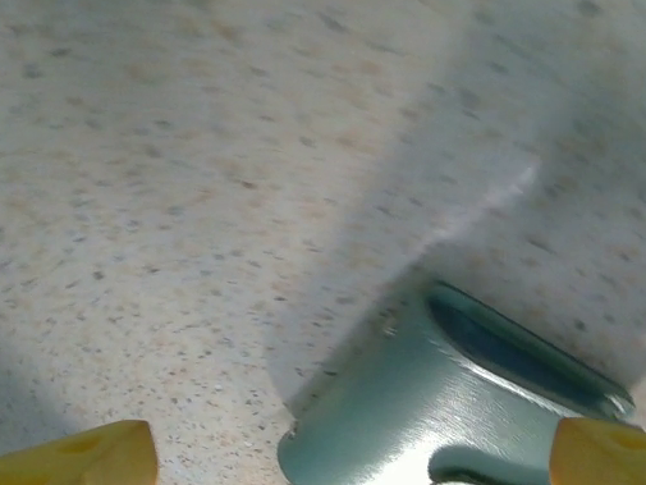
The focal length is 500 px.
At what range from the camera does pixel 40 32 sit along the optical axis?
122 mm

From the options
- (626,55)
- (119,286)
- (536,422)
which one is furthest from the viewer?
(119,286)

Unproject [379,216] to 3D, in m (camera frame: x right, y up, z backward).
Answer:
(0.014, 0.006, -0.127)

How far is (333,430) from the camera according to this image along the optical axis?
0.17 meters

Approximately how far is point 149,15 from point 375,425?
4.96 inches

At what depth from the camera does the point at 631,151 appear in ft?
0.33

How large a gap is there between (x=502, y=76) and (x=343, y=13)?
3.4 centimetres

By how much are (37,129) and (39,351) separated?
0.12 m

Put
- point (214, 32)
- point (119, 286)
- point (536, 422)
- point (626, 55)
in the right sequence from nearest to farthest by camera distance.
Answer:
point (626, 55)
point (214, 32)
point (536, 422)
point (119, 286)

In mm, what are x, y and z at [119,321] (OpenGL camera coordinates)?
(-76, -30, -189)

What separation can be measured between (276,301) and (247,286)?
0.034 feet

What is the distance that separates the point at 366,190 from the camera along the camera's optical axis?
0.405 feet

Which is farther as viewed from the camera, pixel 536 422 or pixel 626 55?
pixel 536 422

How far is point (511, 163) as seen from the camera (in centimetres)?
10.8

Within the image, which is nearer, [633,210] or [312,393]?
[633,210]

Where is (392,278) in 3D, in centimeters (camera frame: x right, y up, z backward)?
(1.9, -1.0, -13.9)

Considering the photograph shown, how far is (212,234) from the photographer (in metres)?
0.15

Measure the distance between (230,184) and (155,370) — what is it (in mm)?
106

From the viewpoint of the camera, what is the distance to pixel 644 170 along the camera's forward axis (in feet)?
0.33

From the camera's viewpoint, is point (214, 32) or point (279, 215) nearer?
point (214, 32)

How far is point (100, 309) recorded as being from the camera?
188 mm

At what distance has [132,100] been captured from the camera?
0.416ft

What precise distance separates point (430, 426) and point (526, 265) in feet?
0.18
